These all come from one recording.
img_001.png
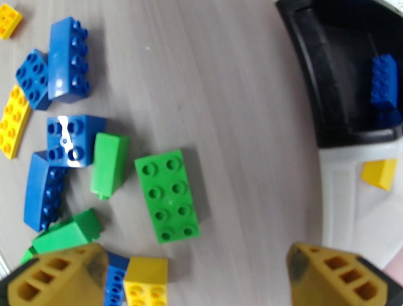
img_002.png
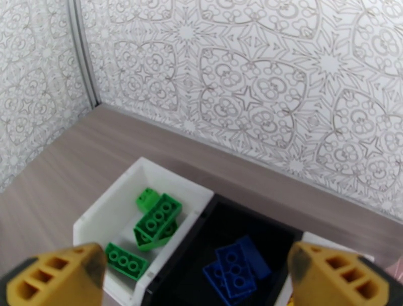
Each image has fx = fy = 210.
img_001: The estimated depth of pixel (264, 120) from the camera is 16 cm.
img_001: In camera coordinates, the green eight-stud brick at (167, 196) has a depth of 14 cm.
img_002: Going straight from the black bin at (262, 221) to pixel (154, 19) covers 39 cm.
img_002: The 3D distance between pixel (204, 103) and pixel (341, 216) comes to 34 cm.
